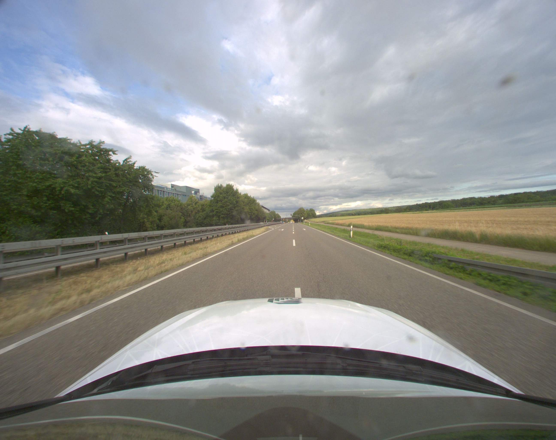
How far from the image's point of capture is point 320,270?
6.22 meters

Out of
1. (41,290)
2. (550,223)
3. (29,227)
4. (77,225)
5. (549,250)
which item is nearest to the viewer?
(41,290)

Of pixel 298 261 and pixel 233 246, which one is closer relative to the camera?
pixel 298 261

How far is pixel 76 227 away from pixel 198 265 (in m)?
20.1

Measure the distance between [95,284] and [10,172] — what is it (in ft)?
61.7

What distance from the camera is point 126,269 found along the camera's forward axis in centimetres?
714

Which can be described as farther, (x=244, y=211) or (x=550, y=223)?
(x=244, y=211)

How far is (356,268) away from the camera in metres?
6.41

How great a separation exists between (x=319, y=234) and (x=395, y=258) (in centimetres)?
1305

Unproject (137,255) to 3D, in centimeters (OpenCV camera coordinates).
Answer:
(-722, 179, 1041)

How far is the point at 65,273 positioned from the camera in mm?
6936

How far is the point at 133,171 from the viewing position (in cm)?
2147

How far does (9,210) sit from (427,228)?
37.6 meters

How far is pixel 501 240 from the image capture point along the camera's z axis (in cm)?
1350

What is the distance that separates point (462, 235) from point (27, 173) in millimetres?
34412

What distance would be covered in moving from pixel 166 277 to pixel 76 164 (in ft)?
62.6

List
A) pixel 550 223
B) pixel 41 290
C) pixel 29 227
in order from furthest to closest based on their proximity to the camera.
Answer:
pixel 550 223, pixel 29 227, pixel 41 290

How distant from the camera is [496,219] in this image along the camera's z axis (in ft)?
80.0

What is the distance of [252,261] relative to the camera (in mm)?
7781

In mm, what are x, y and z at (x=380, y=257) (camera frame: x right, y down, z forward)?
(3906, 1497, 8233)

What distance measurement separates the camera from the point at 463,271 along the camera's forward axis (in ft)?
18.3

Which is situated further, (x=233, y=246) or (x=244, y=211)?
(x=244, y=211)

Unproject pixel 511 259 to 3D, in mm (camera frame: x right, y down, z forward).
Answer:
(10647, 1861, 9661)
